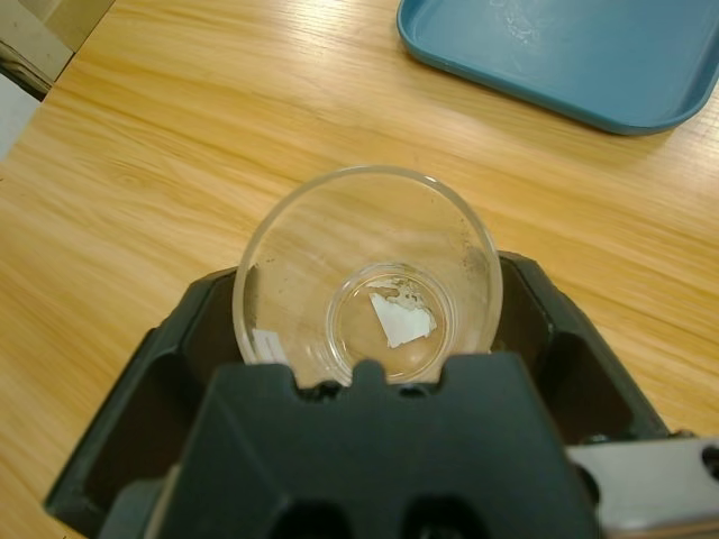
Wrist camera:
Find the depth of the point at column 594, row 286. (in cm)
Approx. 15.4 cm.

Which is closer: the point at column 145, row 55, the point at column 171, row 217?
The point at column 171, row 217.

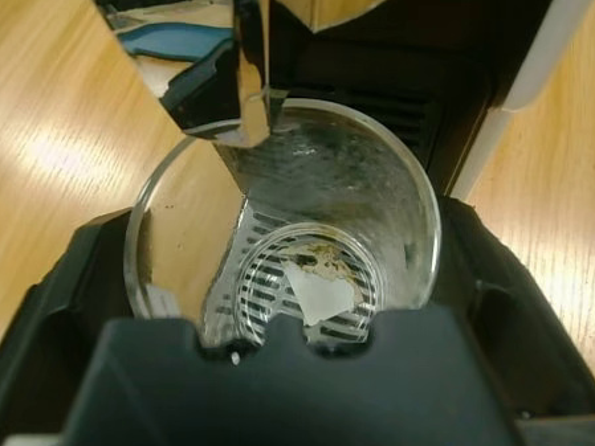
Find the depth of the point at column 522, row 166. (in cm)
Approx. 20.2 cm.

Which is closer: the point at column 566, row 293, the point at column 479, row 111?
The point at column 479, row 111.

